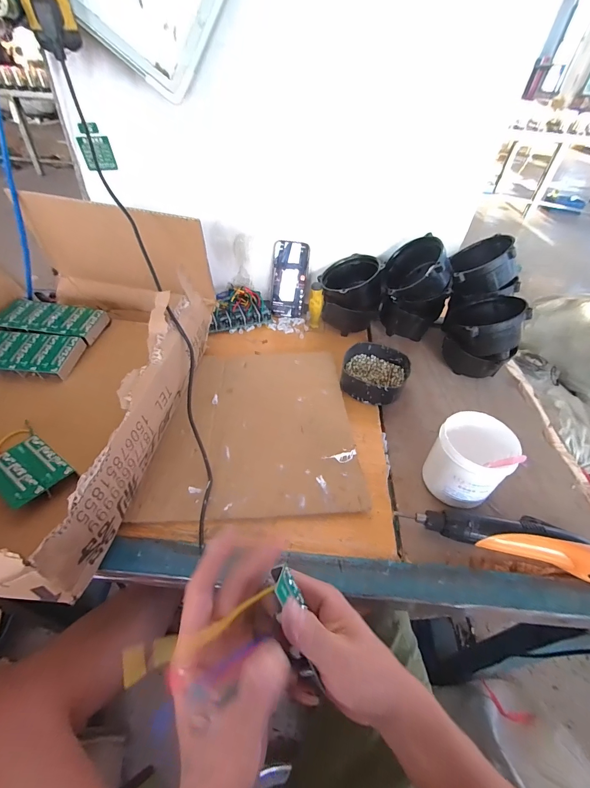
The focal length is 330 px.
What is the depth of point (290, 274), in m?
0.751
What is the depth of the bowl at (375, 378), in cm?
62.0
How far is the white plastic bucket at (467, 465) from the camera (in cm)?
45.8
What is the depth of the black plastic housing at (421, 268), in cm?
66.9
